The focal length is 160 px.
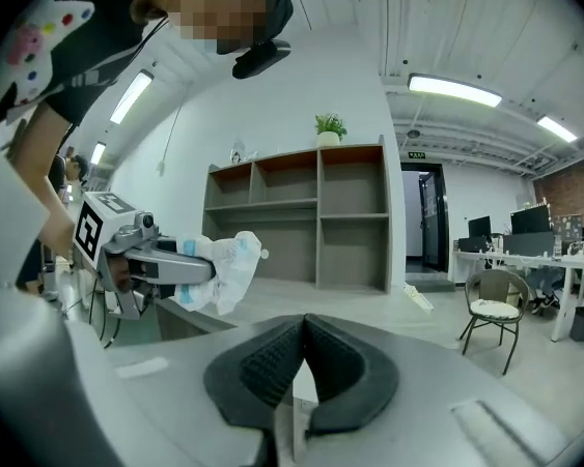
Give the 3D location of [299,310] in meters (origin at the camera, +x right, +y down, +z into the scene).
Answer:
(0.017, 0.202, 0.389)

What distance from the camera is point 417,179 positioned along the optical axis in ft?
10.261

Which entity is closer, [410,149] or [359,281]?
[359,281]

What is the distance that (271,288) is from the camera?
587 millimetres

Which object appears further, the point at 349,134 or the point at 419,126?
the point at 419,126

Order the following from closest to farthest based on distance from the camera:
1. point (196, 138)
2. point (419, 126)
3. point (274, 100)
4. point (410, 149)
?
1. point (274, 100)
2. point (196, 138)
3. point (419, 126)
4. point (410, 149)

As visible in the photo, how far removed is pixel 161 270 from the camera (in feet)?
0.456

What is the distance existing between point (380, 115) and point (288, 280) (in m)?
0.930

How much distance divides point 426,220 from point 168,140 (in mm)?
4769

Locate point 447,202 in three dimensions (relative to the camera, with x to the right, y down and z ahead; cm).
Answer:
(310.3, -64.6, 228.9)

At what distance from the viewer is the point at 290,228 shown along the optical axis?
0.732m

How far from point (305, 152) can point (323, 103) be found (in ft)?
1.378

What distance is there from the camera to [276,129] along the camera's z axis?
0.801 metres

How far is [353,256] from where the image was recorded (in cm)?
62.1

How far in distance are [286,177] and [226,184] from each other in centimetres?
38.9

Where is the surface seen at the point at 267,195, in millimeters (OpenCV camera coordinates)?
(-128, -196, 790)

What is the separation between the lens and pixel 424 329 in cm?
22.3

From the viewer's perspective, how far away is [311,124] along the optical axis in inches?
28.64

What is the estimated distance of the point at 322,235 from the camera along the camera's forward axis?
1.984ft

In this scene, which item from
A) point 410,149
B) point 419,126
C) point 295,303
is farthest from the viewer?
point 410,149

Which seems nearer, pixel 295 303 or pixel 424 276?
pixel 295 303

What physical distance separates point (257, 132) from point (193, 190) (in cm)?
60.6

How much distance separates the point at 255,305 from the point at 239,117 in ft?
3.787
